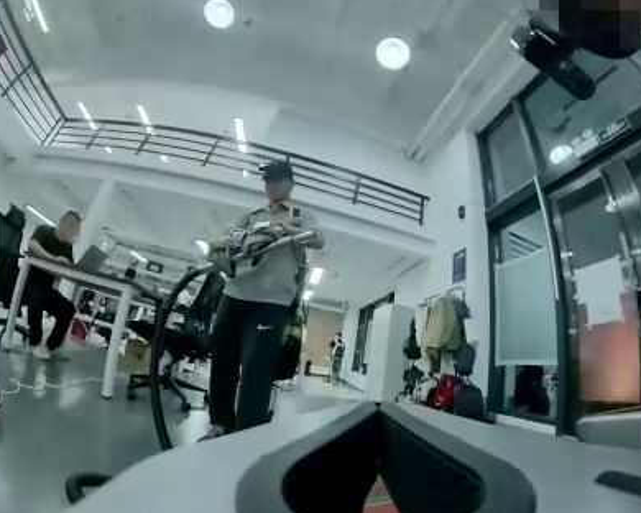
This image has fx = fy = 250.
distance camera the spot at (x=319, y=134)
Report lengths in metres. Number only. 4.86
The spot at (x=475, y=398) from the spot at (x=497, y=313), distance (metres)? Number only. 1.19
Depth-wise, how much farther is the spot at (x=322, y=360) than the spot at (x=475, y=398) (metres)? Number only. 4.96
Which has the lower depth value, the spot at (x=604, y=285) or the spot at (x=469, y=403)? spot at (x=604, y=285)
For the spot at (x=332, y=140) and the spot at (x=497, y=313), which is farther from the camera? spot at (x=332, y=140)
How far are the spot at (x=604, y=285) and the spot at (x=319, y=134) from each other (metres)? Number only. 5.11
